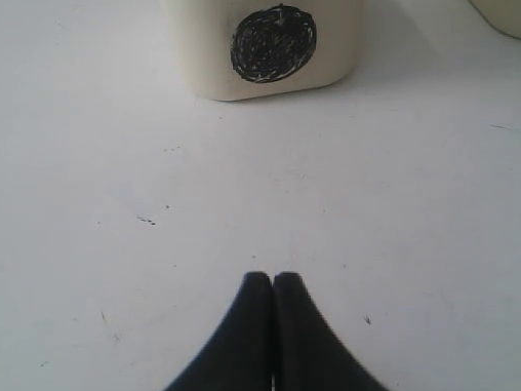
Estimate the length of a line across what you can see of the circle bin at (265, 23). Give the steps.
Physical size ≈ 14.8 cm
Edges: (170, 25), (361, 25)
Apparent size = 361 - 170 = 191 px
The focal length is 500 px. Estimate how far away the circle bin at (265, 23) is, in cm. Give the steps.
Depth = focal length × physical size / apparent size = 500 × 14.8 / 191 = 38.7 cm
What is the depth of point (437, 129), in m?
0.382
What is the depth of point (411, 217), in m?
0.315
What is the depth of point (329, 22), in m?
0.376
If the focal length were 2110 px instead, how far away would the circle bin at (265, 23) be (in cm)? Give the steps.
Depth = focal length × physical size / apparent size = 2110 × 14.8 / 191 = 163.5 cm
